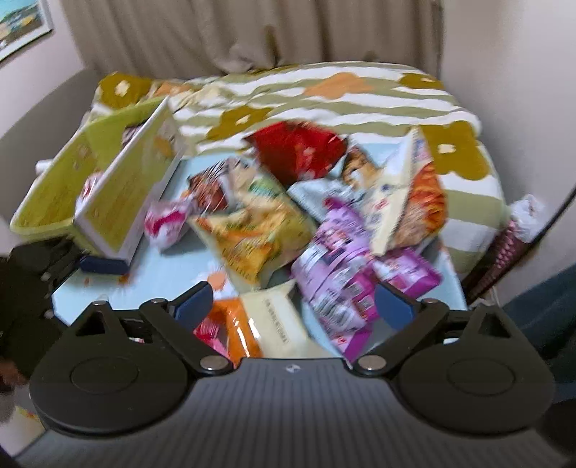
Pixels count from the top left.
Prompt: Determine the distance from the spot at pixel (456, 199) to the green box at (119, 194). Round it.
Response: approximately 0.70 m

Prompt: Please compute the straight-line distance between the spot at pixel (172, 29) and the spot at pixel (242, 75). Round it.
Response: approximately 0.55 m

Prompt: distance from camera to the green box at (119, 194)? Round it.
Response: approximately 0.31 m

